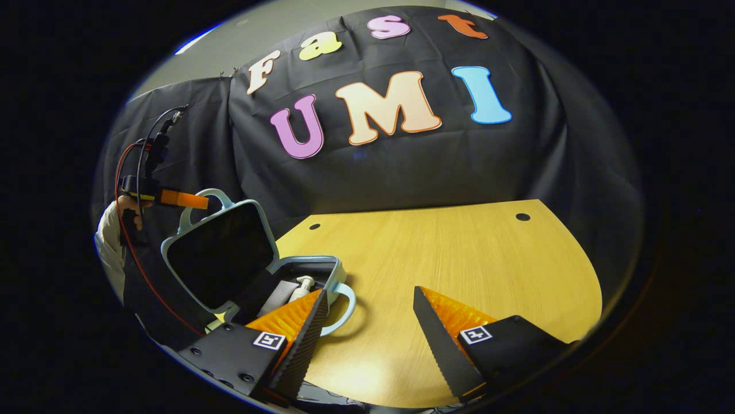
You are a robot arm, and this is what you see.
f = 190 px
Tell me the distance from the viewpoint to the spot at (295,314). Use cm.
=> Its depth is about 9.7 centimeters.
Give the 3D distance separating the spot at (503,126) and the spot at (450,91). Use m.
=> Roughly 0.265 meters in a straight line.
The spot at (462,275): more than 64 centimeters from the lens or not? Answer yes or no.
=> No
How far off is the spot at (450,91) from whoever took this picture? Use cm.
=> About 53.7 centimeters from the camera.
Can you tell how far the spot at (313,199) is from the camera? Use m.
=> Close to 0.949 meters.
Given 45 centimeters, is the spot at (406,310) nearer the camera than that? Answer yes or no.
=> Yes
